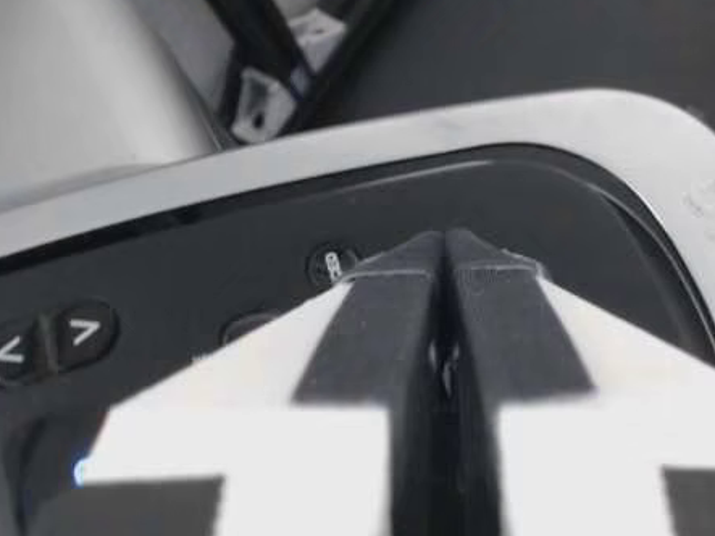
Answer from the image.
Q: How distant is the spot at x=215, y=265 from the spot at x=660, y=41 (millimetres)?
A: 355 mm.
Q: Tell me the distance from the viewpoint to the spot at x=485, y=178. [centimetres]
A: 17.0 cm.
